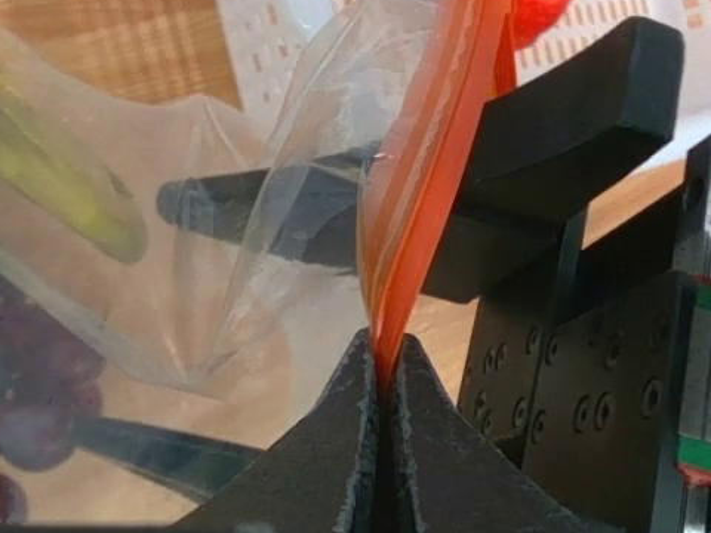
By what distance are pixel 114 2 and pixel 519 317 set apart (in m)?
0.200

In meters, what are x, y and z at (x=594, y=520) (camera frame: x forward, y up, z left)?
(0.146, -0.038, -0.036)

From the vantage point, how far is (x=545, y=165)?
0.542ft

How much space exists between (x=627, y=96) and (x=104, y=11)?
0.747 feet

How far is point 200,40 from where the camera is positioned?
349mm

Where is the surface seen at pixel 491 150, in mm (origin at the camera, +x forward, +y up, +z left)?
(178, 22, -25)

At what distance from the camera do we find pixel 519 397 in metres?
0.191

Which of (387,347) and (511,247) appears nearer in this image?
(387,347)

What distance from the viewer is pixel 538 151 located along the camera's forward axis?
16.6cm

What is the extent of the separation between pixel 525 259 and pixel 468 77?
6.1 centimetres

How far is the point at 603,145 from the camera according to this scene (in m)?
0.156

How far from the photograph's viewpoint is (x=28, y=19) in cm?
31.2

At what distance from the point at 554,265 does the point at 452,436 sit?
0.094 meters

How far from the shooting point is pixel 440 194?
14.0 cm

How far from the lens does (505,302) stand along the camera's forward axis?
214 millimetres

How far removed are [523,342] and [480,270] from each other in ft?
0.065

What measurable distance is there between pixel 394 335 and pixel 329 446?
35mm

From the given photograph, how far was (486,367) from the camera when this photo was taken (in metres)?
0.215

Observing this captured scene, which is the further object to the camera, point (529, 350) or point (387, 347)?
point (529, 350)

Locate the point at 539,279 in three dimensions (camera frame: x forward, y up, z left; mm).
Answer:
(197, -2, -38)
